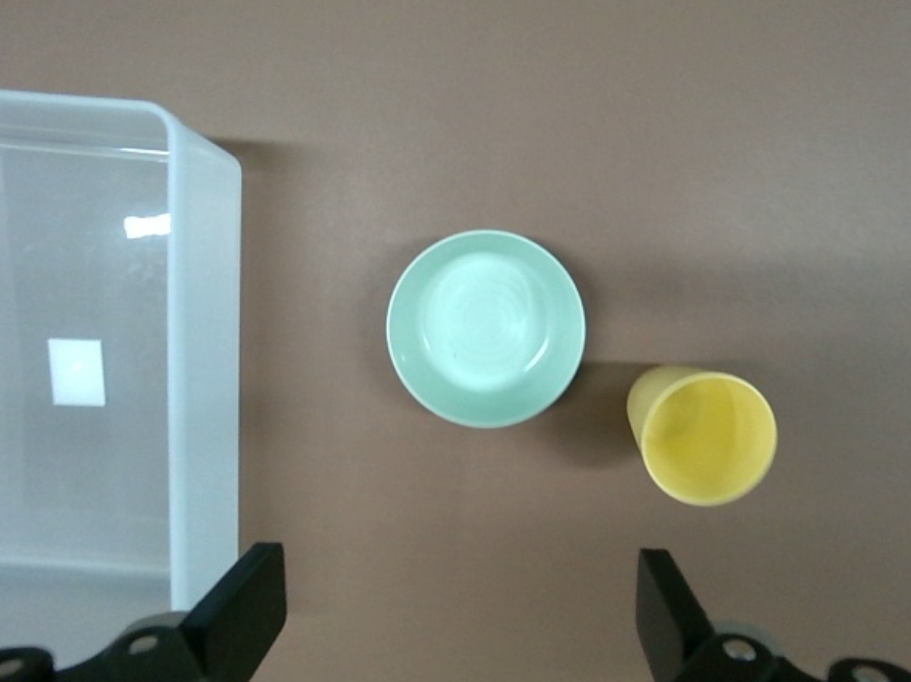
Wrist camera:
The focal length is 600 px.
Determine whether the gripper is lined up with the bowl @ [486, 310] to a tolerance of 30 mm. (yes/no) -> no
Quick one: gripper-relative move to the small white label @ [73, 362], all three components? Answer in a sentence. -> The small white label @ [73, 362] is 278 mm left, 36 mm up and 240 mm forward.
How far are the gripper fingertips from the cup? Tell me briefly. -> Estimated at 280 mm.
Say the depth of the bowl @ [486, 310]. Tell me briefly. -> Somewhere near 398 mm.
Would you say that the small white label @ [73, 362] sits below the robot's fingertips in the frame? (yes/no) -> No.
